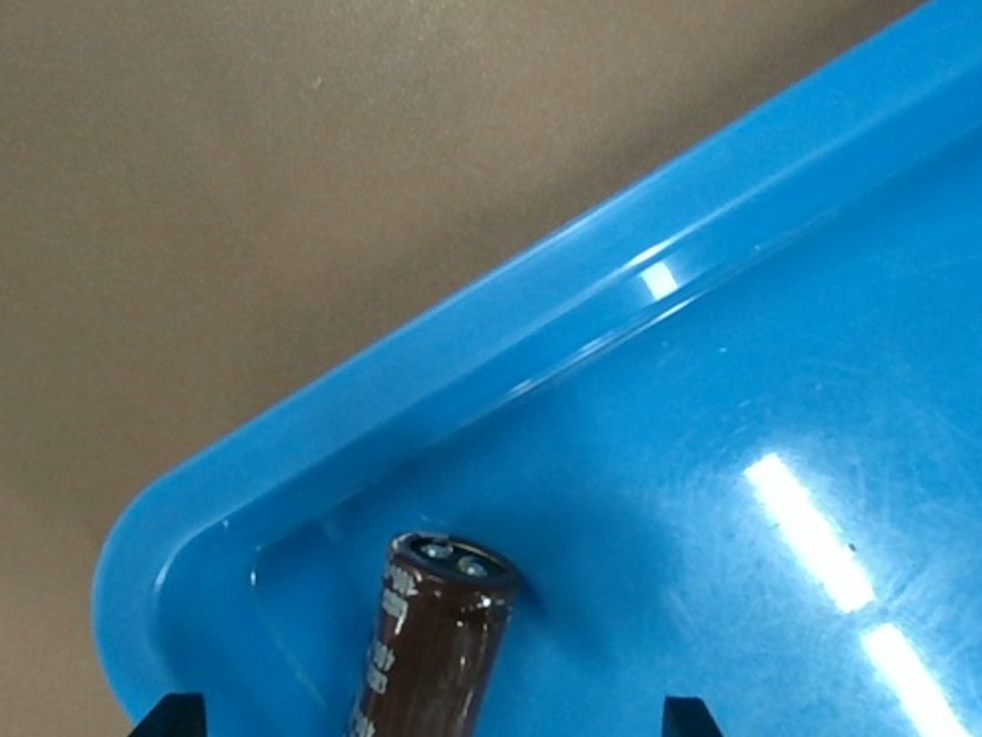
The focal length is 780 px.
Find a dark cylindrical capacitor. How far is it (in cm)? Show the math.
Pixel: (448, 590)
Endpoints: (365, 676), (477, 706)
Apparent size = √((477 - 365)² + (706 - 676)²) = 116 px
Physical size ≈ 2.4 cm
Distance = focal length · physical size / apparent size = 780 · 2.4 / 116 = 16.1 cm
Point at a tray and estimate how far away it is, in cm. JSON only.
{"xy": [777, 420], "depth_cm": 16.9}
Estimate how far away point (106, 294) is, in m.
0.181
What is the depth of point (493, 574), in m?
0.162
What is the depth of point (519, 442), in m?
0.174
